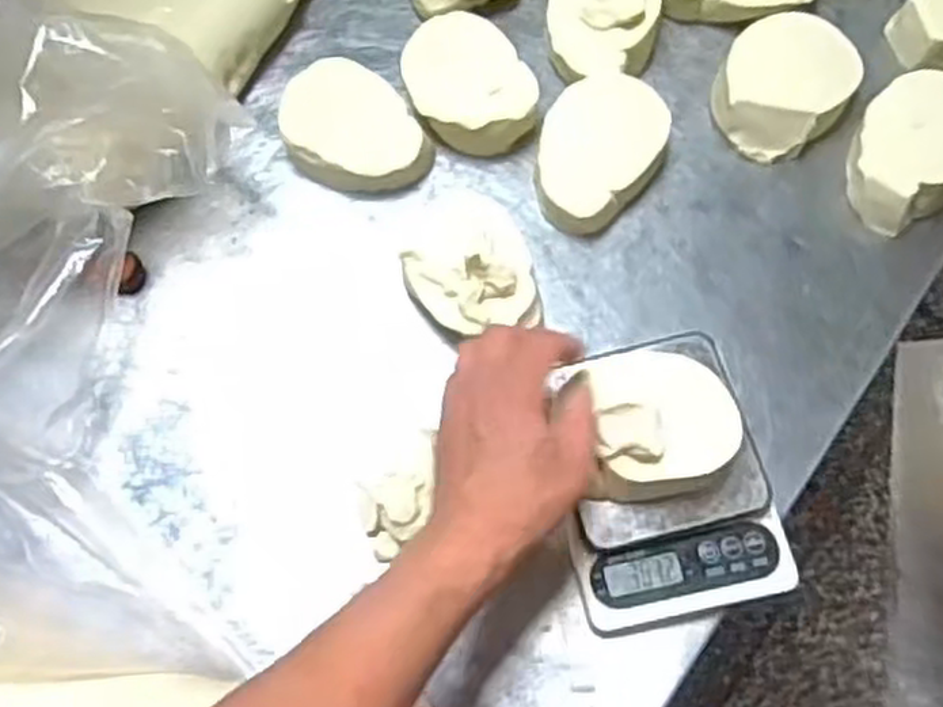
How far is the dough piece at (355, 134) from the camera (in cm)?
72.5
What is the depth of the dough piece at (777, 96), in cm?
73.1
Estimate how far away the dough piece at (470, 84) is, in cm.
73.8
